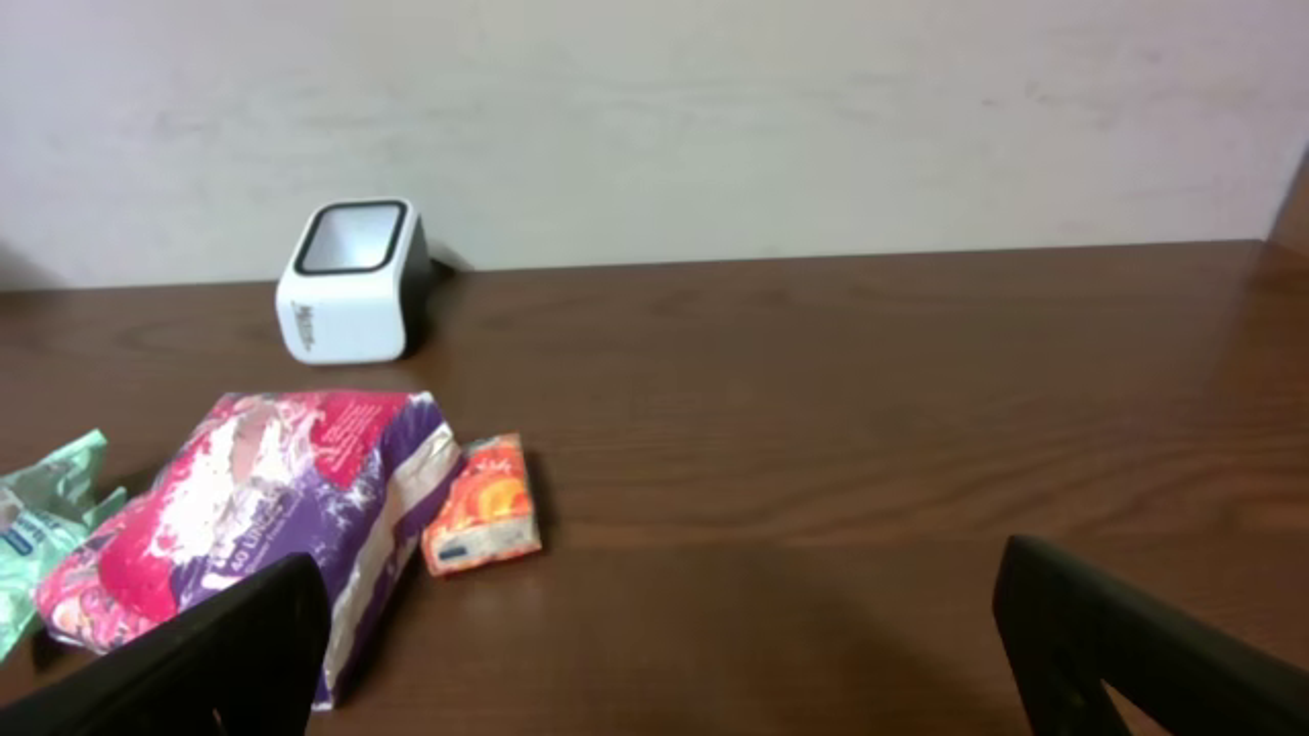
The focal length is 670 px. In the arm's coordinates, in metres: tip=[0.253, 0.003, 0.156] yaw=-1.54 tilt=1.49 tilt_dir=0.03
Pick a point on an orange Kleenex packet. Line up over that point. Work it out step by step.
Orange Kleenex packet: at (479, 532)
Going straight down, the gripper lands: below the image
Gap right in the image ≈ -0.084 m
Gap up in the image ≈ 0.155 m
Image right, in the arm's axes = (cos(yaw), sin(yaw)) = (cos(-1.54), sin(-1.54)) = (0.031, -1.000)
Image up, in the arm's axes = (-sin(yaw), cos(yaw)) = (1.000, 0.031)
Move = gap right × image right + gap up × image up = -0.084 × (0.031, -1.000) + 0.155 × (1.000, 0.031) = (0.152, 0.089) m
New position = tip + move = (0.253, 0.003) + (0.152, 0.089) = (0.405, 0.092) m
Length of the move = √(0.152² + 0.089²) = 0.176 m
Lined up before moving (within 0.02 m)? 0.176 ≥ 0.02, so no
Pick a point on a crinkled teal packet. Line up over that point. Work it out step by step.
Crinkled teal packet: at (52, 514)
Going straight down, the gripper lands: below the image
Gap right in the image ≈ -0.266 m
Gap up in the image ≈ 0.150 m
Image right, in the arm's axes = (cos(yaw), sin(yaw)) = (cos(-1.54), sin(-1.54)) = (0.031, -1.000)
Image up, in the arm's axes = (-sin(yaw), cos(yaw)) = (1.000, 0.031)
Move = gap right × image right + gap up × image up = -0.266 × (0.031, -1.000) + 0.150 × (1.000, 0.031) = (0.142, 0.271) m
New position = tip + move = (0.253, 0.003) + (0.142, 0.271) = (0.395, 0.274) m
Length of the move = √(0.142² + 0.271²) = 0.306 m
Lined up before moving (within 0.02 m)? 0.306 ≥ 0.02, so no
